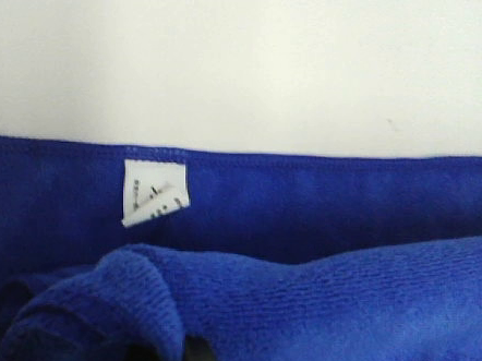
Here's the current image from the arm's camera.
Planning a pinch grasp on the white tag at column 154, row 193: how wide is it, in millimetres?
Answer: 25 mm
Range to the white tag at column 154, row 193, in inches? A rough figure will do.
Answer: 8 in
